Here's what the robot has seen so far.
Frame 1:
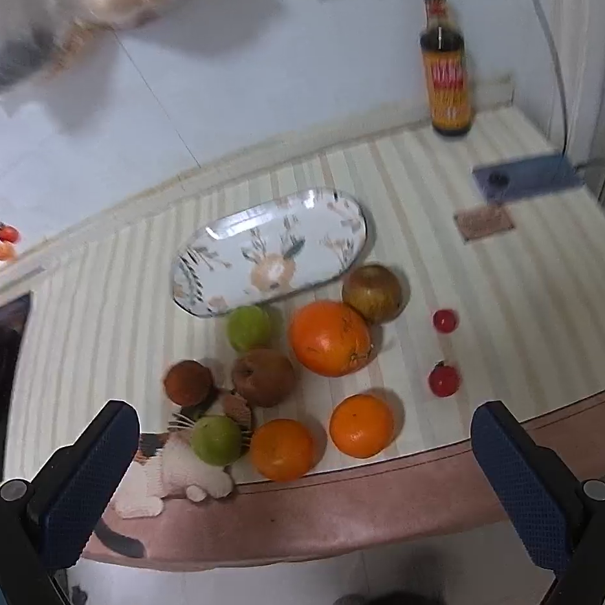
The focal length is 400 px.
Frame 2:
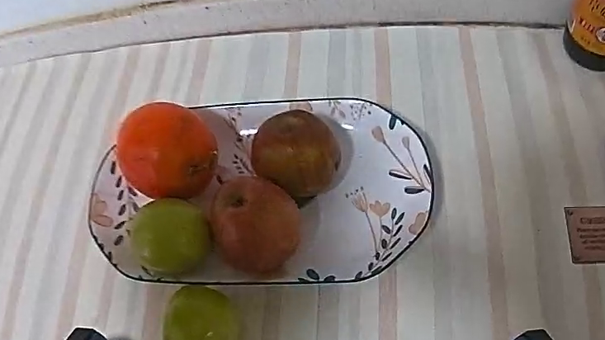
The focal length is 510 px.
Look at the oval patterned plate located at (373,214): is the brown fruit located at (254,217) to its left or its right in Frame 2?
Left.
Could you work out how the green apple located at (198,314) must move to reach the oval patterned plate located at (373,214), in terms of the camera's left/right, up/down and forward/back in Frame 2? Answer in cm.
Right: 12.2 cm, up: 6.4 cm and forward: 6.2 cm.
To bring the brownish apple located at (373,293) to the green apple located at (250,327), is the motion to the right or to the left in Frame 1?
Left.
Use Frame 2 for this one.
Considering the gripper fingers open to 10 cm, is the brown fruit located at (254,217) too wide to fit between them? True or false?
False.
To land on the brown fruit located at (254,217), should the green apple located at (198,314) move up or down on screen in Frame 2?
Up.
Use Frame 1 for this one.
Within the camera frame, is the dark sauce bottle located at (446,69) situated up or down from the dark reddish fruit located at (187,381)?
Up.
